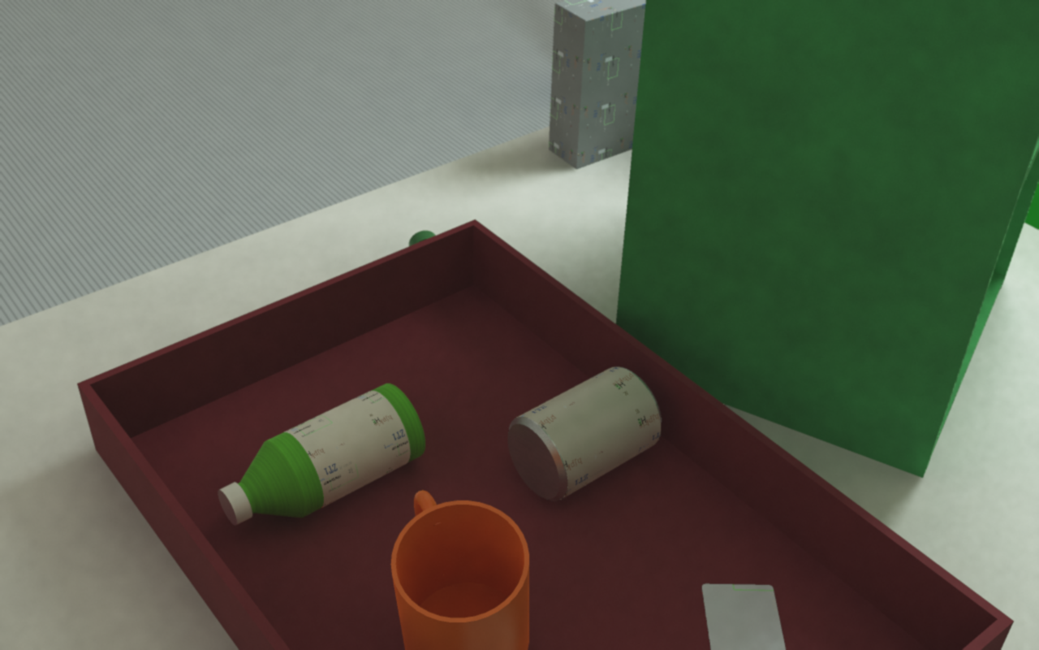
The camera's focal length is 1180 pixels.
Length of the straight line joining the mug at (461, 578) and the can at (584, 433)? 159 millimetres
Length of the straight line joining the spot at (463, 601) and the spot at (896, 392)? 394 millimetres
Length of the straight line joining the bottle at (328, 457) and the spot at (231, 102)? 2518 millimetres
